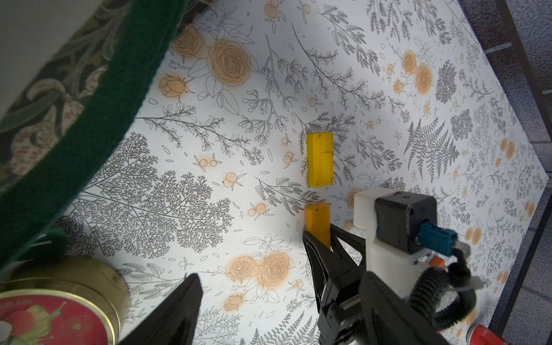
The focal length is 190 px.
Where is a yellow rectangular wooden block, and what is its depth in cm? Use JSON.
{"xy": [319, 140], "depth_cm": 22.2}
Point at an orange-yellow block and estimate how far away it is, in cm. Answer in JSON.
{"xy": [317, 211], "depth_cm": 23.3}
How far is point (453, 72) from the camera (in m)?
0.32
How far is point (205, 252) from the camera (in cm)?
20.2
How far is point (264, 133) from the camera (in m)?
0.21
